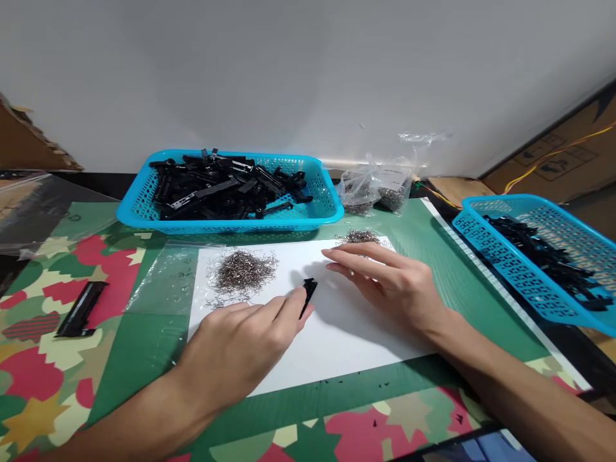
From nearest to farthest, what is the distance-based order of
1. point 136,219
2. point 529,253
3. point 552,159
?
1. point 136,219
2. point 529,253
3. point 552,159

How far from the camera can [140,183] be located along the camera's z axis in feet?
0.885

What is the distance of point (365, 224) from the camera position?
0.371 metres

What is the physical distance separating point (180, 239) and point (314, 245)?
0.633 feet

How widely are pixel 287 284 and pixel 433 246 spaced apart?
0.269 metres

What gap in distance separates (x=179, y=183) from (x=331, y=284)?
0.945 ft

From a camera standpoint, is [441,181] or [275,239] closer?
[275,239]

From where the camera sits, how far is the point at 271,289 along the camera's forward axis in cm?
26.0

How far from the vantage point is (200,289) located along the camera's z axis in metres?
0.246

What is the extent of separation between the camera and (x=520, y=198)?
400 mm

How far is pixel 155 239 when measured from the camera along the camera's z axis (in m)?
0.282

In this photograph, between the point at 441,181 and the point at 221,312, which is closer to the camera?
the point at 221,312

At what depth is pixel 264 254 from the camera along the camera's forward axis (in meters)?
0.293

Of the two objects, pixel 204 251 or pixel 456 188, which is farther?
pixel 456 188

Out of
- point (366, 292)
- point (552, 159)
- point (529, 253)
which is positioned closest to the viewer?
point (366, 292)

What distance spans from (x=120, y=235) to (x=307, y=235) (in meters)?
0.262

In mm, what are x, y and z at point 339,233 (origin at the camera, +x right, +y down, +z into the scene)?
(52, 5, 345)

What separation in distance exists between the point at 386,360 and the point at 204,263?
26.4cm

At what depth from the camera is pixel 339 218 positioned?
0.298 m

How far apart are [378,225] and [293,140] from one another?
10.27 inches

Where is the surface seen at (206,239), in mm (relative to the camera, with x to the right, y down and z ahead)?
(-146, 16, 295)

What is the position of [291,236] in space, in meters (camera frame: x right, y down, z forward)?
(-0.026, 0.012, 0.324)

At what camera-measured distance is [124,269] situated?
9.79 inches
